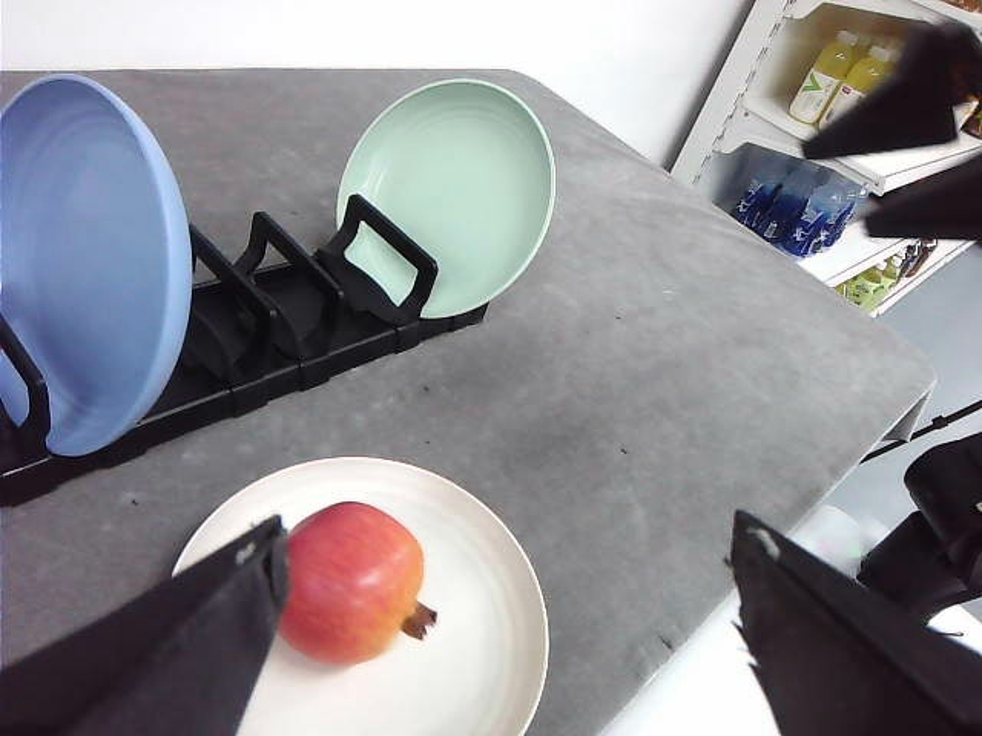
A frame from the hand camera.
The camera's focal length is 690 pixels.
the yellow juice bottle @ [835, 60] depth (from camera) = 150.6 cm
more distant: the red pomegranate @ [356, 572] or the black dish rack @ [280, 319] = the black dish rack
